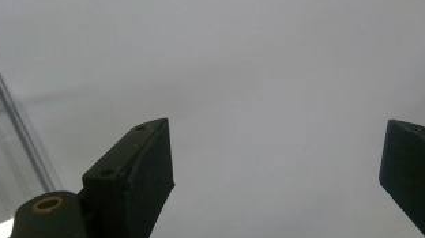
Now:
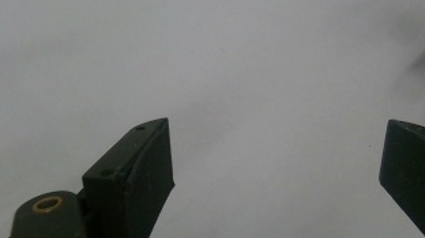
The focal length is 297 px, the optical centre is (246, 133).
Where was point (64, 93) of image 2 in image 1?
[180, 189]
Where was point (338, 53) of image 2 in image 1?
hidden
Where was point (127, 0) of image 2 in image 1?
[231, 97]
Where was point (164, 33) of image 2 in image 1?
[259, 131]
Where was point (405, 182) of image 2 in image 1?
on the gripper
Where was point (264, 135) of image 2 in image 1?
[336, 236]
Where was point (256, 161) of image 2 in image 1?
out of view
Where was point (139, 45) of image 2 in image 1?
[239, 143]
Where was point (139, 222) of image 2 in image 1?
on the gripper
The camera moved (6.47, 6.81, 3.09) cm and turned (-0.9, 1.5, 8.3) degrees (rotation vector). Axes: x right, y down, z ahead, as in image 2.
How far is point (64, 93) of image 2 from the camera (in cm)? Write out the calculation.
In image 1: (180, 189)
Lens distortion: small
With the camera's turn undone = (180, 189) rotated by (0.9, -1.5, -8.3) degrees = (181, 194)
Disparity in x = 181 − 64 = 117 px
Pixels from centre = 181 − 246 = -65 px
Depth = (focal length × move right − pixels from centre × move ahead) / disparity = (297 × 6.47 − (-65) × 3.09) / 117 = (1921.59 − (-200.85)) / 117 = 2122.44 / 117 = 18.1 cm
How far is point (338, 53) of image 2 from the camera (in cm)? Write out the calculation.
In image 1: hidden, so can't triangulate
Estimated depth ≈ 27.1 cm
